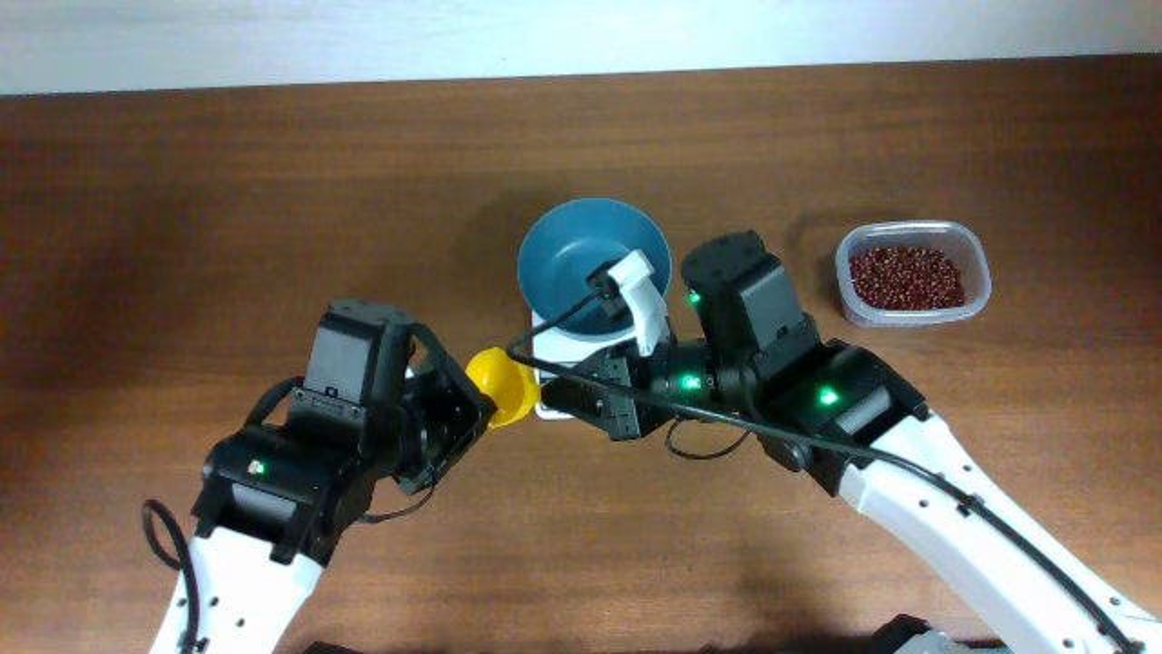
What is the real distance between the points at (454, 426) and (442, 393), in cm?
2.6
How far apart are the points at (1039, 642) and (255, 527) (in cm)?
41.6
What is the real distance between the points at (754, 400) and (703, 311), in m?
0.066
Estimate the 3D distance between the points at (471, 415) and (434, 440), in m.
0.032
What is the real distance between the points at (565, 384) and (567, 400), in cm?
2.0
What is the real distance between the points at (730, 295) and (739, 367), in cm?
7.0
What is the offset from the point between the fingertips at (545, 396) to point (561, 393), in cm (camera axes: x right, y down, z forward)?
1.3, -0.3, -0.4
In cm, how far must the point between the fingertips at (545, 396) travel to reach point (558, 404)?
1.7
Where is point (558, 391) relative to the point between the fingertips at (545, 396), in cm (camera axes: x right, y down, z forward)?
1.1, -0.6, -1.5
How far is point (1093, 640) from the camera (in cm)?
41.1
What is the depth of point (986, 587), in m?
0.438
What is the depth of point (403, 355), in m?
0.544
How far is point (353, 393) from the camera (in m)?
0.512
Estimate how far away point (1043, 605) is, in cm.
42.3
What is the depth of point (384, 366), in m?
0.532
